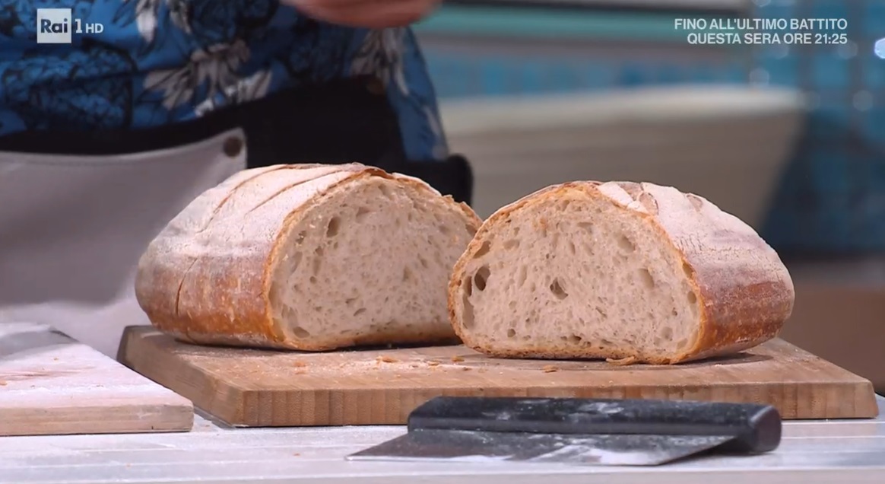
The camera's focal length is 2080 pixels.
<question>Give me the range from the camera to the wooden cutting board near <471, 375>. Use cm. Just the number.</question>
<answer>95.2</answer>
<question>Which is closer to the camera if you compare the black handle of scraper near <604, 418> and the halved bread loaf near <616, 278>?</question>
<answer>black handle of scraper</answer>
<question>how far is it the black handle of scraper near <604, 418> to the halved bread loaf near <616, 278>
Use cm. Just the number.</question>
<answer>21.4</answer>
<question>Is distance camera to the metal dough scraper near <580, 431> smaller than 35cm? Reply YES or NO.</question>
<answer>NO</answer>
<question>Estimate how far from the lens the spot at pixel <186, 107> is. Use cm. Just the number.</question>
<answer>120.4</answer>
